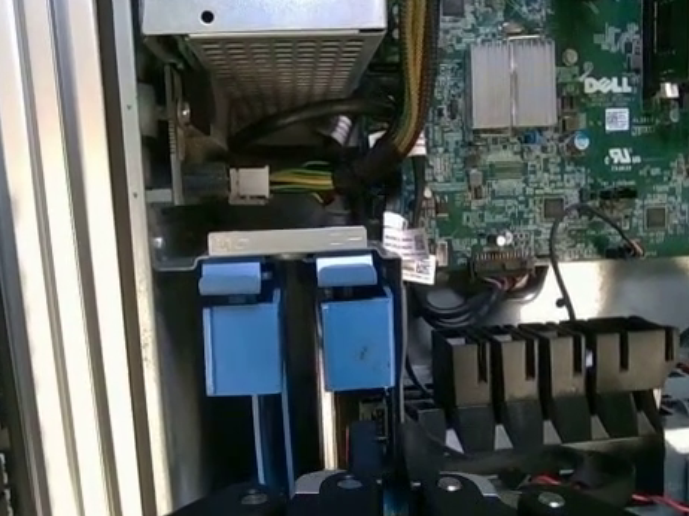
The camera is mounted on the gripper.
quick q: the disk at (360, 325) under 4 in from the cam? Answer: no
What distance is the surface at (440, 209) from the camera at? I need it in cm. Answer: approx. 30.9 cm
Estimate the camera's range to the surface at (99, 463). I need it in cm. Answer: approx. 33.2 cm
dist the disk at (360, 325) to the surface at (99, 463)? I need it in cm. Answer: approx. 23.8 cm
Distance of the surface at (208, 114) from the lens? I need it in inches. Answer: approx. 7.5 in
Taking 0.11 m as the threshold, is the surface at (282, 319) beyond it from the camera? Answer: yes
